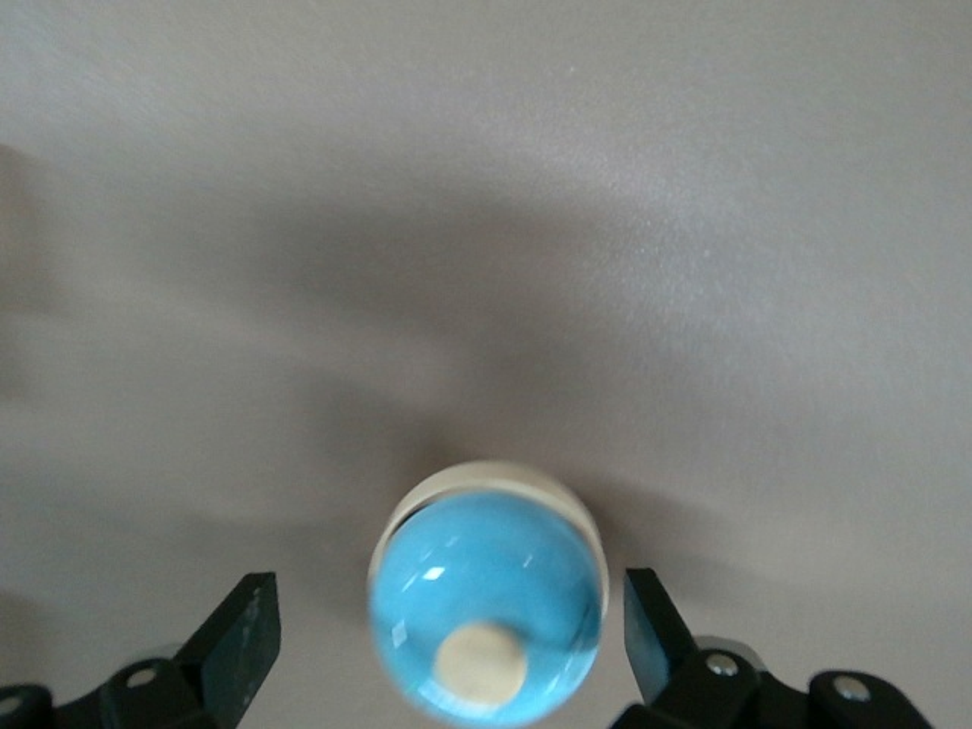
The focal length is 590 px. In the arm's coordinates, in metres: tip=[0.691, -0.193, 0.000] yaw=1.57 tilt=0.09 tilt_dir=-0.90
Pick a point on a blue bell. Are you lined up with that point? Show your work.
Blue bell: pixel (489, 609)
Where the gripper would land: (450, 580)
Offset right in the picture ≈ 0.013 m
Offset up in the picture ≈ 0.015 m (measured parallel to the ground, though from here the point appears below the landing spot)
Picture right, in the arm's axes = (cos(yaw), sin(yaw)) = (cos(1.57), sin(1.57)) = (0.001, 1.000)
Picture up, in the arm's axes = (-sin(yaw), cos(yaw)) = (-1.000, 0.001)
Move = offset right * picture right + offset up * picture up = 0.013 * (0.001, 1.000) + 0.015 * (-1.000, 0.001) = (-0.015, 0.013) m
New position = tip + move = (0.691, -0.193) + (-0.015, 0.013) = (0.676, -0.180) m
Distance to move = sqrt((-0.015)^2 + 0.013^2) = 0.01985 m
Lined up (within 0.02 m)? 0.01985 < 0.02, so yes
